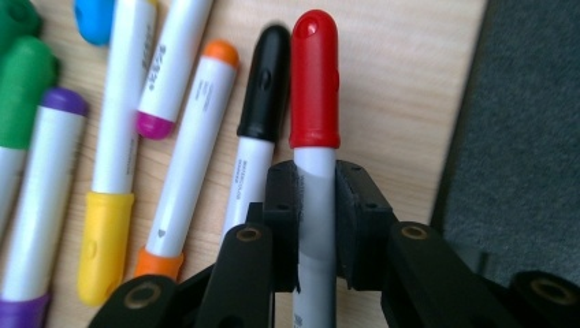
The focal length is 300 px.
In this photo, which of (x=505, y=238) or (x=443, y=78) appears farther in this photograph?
(x=505, y=238)

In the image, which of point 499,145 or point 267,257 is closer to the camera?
point 267,257

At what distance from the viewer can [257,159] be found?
119 mm

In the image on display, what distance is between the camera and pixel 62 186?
5.07 inches

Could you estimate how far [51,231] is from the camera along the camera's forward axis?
0.13 m

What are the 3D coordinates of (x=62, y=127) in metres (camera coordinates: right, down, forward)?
(-0.096, -0.015, 0.125)

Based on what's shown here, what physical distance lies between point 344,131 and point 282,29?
48 millimetres

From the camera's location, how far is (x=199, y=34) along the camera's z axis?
128 millimetres

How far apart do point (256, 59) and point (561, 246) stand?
2.997ft

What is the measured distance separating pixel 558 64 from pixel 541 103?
10.2 centimetres

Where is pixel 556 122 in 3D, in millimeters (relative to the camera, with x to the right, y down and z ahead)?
(643, -100, 712)

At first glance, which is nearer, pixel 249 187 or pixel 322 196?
pixel 322 196

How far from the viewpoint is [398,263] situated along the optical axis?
64mm

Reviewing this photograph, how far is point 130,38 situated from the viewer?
0.12 metres

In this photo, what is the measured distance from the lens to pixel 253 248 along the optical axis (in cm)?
6.4

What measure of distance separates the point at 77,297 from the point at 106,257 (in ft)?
0.10

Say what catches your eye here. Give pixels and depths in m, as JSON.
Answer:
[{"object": "red marker", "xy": [315, 88], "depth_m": 0.088}, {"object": "black marker", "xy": [264, 96], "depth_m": 0.115}]

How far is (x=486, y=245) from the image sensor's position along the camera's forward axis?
2.379ft
